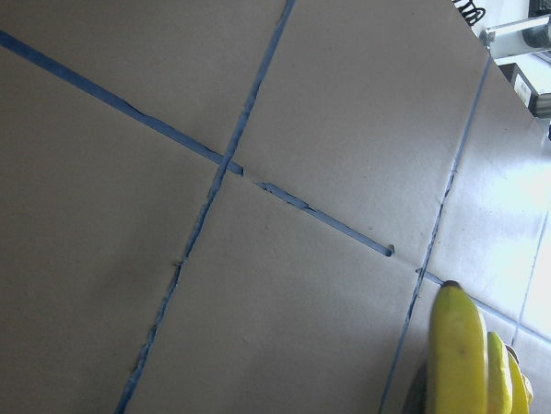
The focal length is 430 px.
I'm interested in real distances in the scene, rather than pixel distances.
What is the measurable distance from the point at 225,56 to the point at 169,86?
6.9cm

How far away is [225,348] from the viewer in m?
0.45

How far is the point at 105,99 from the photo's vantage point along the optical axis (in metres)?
0.36

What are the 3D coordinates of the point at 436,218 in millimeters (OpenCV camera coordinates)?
(254, 18, 676)

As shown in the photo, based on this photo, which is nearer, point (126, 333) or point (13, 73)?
point (13, 73)

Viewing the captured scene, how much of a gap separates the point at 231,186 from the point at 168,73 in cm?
12.4

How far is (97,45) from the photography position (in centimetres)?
35.1

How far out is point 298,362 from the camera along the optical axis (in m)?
0.52

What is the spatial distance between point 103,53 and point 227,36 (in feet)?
0.41

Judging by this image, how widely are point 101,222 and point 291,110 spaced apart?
23.6 cm

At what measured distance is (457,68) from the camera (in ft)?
2.22

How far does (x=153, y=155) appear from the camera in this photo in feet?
1.27

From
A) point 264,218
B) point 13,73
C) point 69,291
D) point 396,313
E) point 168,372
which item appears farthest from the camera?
point 396,313

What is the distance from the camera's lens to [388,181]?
0.59 meters

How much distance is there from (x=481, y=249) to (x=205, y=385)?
56.5cm

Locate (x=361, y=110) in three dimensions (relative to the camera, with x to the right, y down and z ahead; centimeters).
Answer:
(11.1, -12.5, 55.0)

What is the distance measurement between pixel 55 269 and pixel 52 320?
1.62 inches

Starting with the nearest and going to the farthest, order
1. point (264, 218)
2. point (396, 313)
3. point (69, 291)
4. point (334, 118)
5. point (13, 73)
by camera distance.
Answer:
1. point (13, 73)
2. point (69, 291)
3. point (264, 218)
4. point (334, 118)
5. point (396, 313)

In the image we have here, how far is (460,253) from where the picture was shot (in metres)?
0.73

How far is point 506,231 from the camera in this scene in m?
0.83

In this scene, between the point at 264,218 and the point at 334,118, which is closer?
the point at 264,218

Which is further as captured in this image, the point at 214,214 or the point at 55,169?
the point at 214,214

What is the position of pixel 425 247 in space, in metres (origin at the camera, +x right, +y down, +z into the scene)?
(0.232, 0.063, 0.663)
